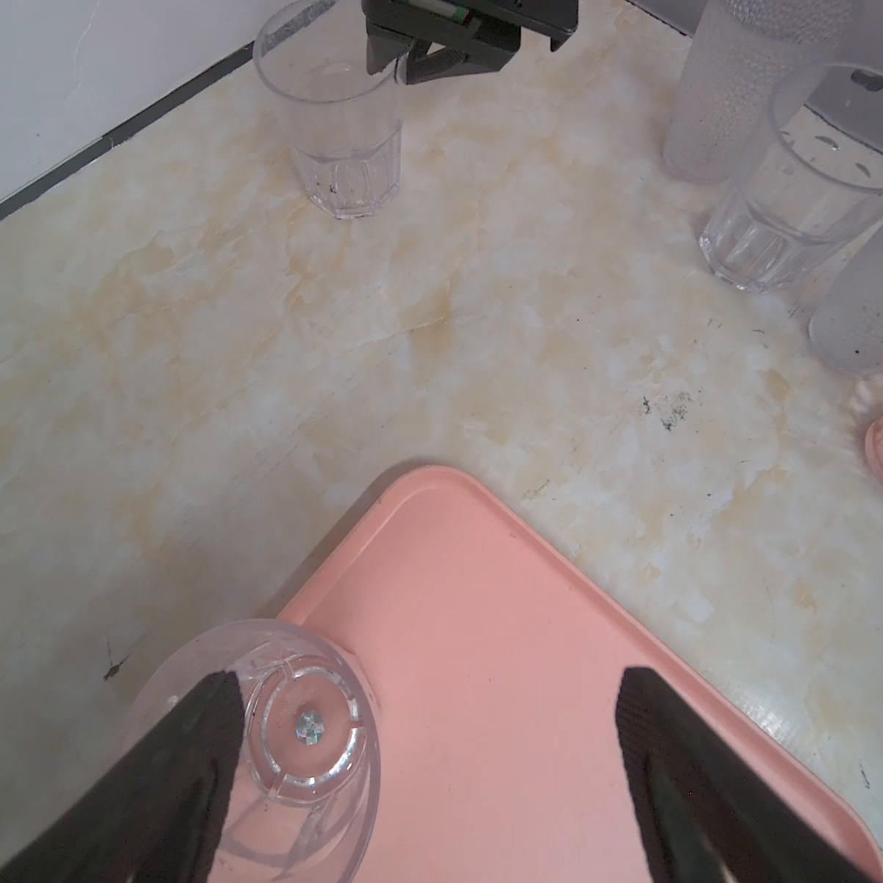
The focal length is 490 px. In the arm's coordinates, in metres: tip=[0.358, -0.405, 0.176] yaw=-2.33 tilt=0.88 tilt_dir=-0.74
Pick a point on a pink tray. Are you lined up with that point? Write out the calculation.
Pink tray: at (493, 645)
Where the gripper would land, going straight down: (431, 672)
Offset right in the image ≈ 0.030 m
Offset up in the image ≈ 0.011 m
Image right, in the arm's axes = (cos(yaw), sin(yaw)) = (cos(-2.33), sin(-2.33)) = (-0.688, -0.725)
Image up, in the arm's axes = (-sin(yaw), cos(yaw)) = (0.725, -0.688)
Move = offset right * image right + offset up * image up = 0.030 * (-0.688, -0.725) + 0.011 * (0.725, -0.688) = (-0.013, -0.029) m
New position = tip + move = (0.358, -0.405) + (-0.013, -0.029) = (0.345, -0.434) m
Distance to move = sqrt((-0.013)^2 + (-0.029)^2) = 0.032 m
Lined up (within 0.02 m)? 0.032 >= 0.02, so no
